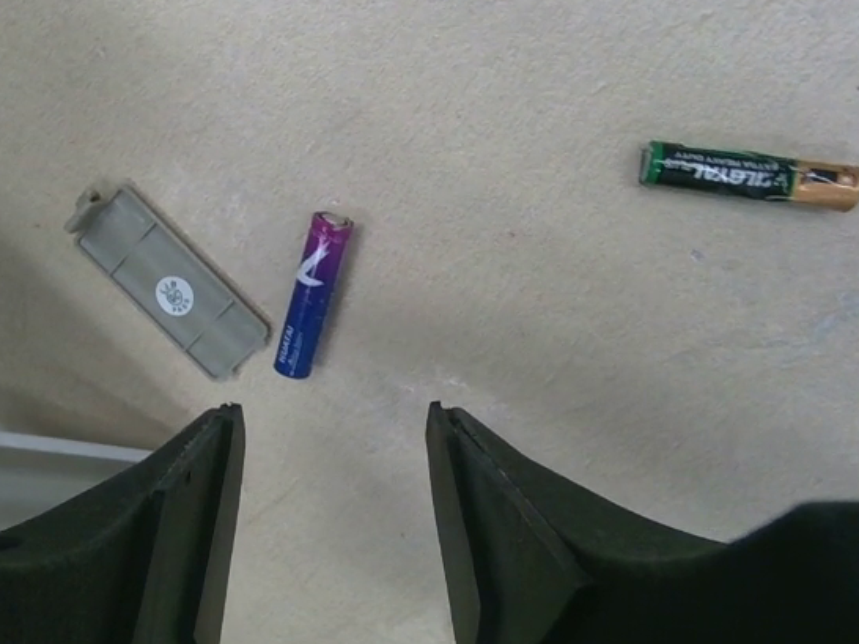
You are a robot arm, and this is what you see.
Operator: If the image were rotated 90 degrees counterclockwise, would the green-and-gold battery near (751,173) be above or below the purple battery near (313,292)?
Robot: Above
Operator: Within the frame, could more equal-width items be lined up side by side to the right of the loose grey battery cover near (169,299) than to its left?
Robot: Yes
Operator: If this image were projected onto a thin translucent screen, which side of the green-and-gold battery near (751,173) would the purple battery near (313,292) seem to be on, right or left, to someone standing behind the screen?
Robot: Right
